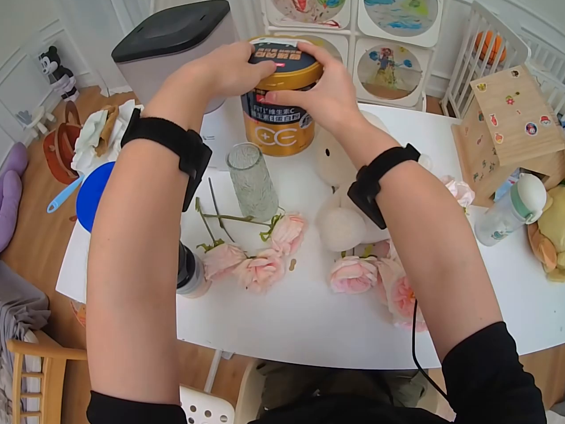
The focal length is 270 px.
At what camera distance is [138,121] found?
172 millimetres

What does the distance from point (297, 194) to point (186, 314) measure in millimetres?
309

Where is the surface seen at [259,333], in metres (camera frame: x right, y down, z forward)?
(-0.036, 0.197, 0.412)

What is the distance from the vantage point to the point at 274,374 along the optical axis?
1.791ft

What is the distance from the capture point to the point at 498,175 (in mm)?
403

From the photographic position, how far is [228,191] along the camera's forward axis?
0.554 m

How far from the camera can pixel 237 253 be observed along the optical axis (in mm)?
440

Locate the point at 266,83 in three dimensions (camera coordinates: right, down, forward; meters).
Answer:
(-0.020, -0.168, 0.329)

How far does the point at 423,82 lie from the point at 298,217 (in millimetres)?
1446

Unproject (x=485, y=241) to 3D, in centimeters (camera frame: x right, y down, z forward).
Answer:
(41.1, 6.0, 43.4)

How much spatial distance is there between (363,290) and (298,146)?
269 mm

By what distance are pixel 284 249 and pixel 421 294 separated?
25.3 centimetres

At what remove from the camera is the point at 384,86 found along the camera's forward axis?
1525mm

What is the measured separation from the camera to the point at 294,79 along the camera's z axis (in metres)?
0.323

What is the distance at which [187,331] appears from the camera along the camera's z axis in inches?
16.90

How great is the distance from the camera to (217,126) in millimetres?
471
